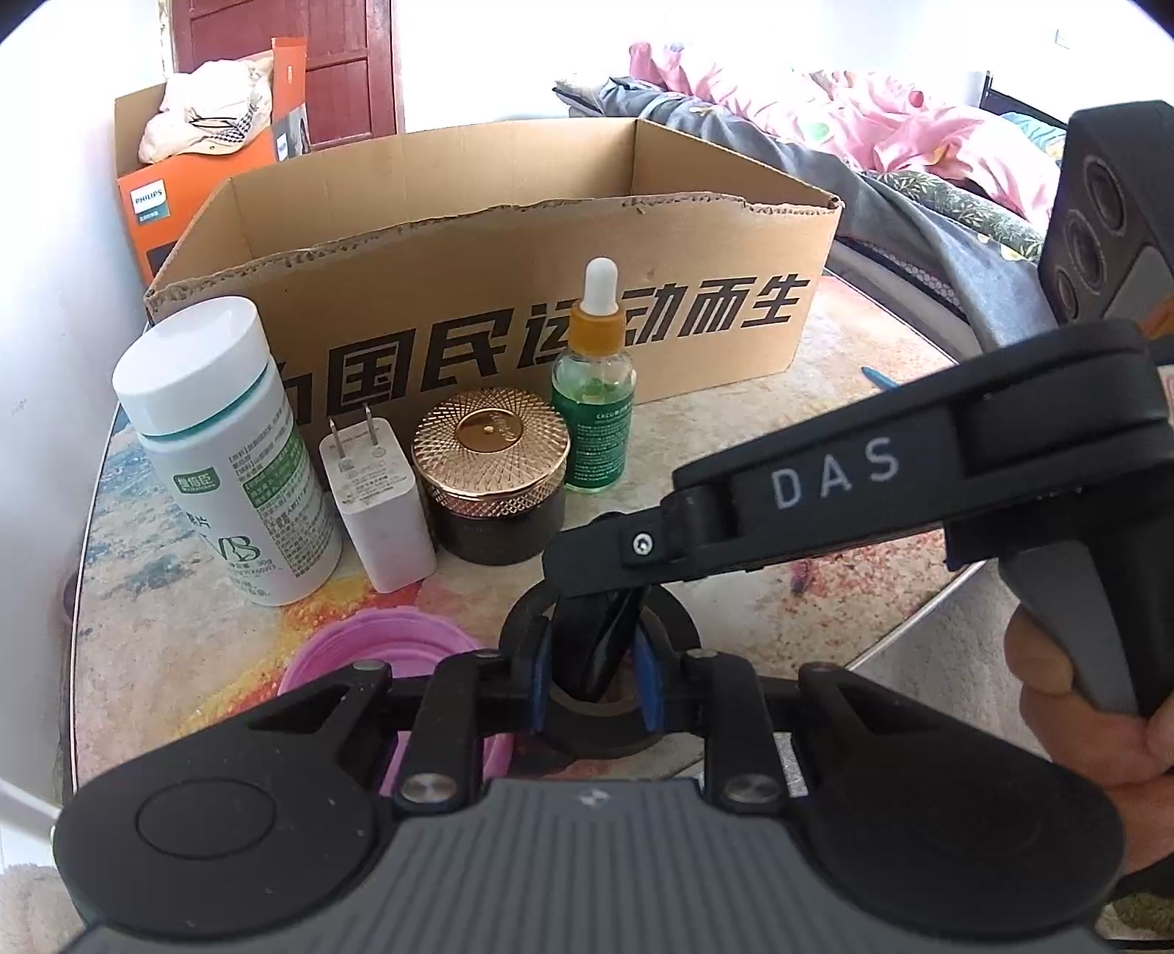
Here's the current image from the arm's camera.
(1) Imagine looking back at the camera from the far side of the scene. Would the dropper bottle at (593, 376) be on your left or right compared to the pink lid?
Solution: left
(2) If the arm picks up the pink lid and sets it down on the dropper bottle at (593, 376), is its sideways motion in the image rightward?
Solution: yes
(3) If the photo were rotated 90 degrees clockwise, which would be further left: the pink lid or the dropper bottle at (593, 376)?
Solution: the pink lid
